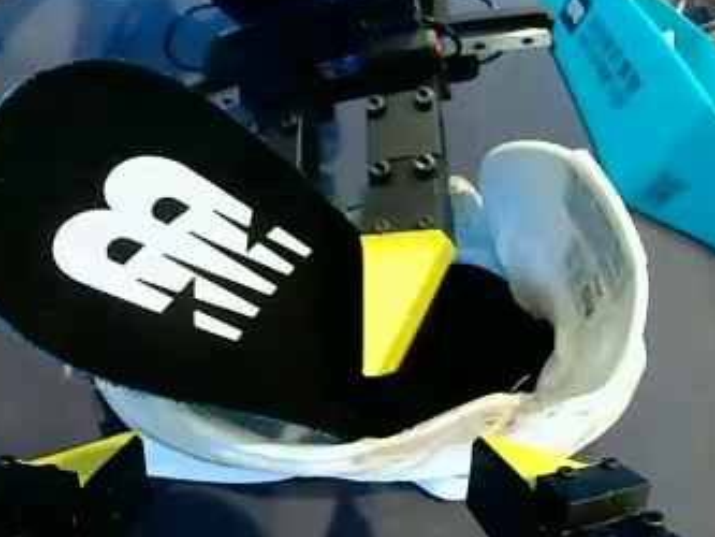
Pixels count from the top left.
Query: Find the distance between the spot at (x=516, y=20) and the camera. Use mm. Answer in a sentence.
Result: The spot at (x=516, y=20) lies at roughly 112 millimetres from the camera.
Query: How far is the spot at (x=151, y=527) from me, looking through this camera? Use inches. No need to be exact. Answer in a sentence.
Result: From the viewpoint of this photo, the spot at (x=151, y=527) is 6 inches away.
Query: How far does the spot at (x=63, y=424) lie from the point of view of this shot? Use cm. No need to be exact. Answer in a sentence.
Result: Relative to the camera, the spot at (x=63, y=424) sits at a depth of 17 centimetres.
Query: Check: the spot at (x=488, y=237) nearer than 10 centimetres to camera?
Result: nope
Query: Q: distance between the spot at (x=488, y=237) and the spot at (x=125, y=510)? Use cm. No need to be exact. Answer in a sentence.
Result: The distance separating the spot at (x=488, y=237) and the spot at (x=125, y=510) is roughly 14 centimetres.
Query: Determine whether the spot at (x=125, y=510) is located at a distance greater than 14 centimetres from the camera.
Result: nope
